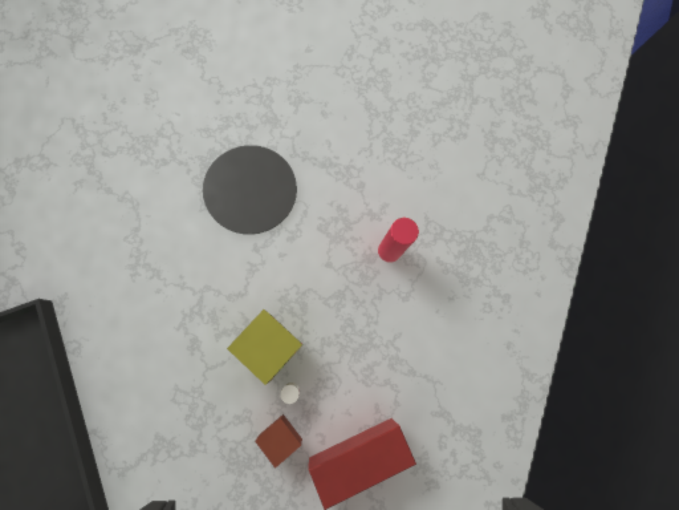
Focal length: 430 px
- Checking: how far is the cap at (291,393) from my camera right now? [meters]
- Looks like 0.389 m.
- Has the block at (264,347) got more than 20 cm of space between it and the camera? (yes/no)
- yes
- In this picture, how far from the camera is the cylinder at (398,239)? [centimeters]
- 37.1 cm or so.
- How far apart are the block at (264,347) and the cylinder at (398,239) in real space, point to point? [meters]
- About 0.151 m apart.
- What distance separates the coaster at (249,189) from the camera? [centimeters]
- 45.3 cm, roughly.
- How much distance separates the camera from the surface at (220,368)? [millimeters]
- It's 418 mm away.
